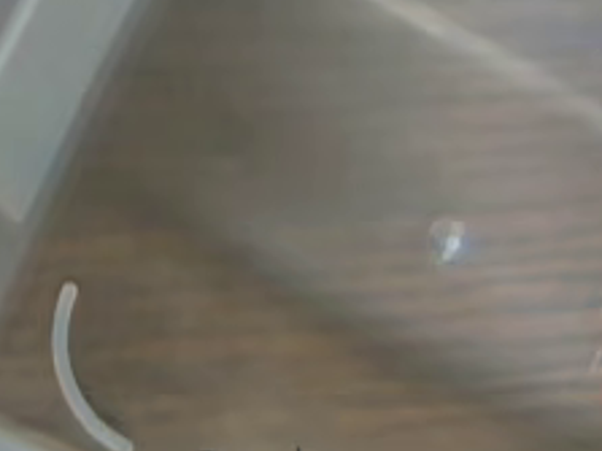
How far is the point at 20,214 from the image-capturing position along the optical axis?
18.9 cm

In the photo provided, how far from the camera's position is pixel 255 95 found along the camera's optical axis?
0.204m

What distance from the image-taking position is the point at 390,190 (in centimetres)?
20.9

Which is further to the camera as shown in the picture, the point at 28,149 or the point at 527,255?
the point at 527,255

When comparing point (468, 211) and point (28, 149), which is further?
point (468, 211)

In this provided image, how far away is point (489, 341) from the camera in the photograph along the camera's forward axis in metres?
0.210

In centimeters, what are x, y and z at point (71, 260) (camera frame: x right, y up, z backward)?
(-5.0, -0.8, -19.1)

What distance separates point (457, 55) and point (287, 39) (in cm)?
4.3

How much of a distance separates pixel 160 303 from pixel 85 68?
56 millimetres

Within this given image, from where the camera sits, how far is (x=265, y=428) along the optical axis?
0.197 metres

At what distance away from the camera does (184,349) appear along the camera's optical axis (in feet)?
0.637

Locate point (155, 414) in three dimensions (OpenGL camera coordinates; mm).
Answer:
(-32, -41, -192)

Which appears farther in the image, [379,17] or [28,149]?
[379,17]

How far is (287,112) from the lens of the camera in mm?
205

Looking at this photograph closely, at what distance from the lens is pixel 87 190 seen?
193 millimetres

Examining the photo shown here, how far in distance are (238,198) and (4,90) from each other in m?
0.058

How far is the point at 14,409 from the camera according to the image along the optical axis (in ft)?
0.607

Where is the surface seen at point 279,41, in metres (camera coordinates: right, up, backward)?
(-0.005, 0.044, -0.206)

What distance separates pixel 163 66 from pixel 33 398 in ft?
0.259

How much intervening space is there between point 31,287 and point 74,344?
0.015 m

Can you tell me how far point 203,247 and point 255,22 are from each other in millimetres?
54
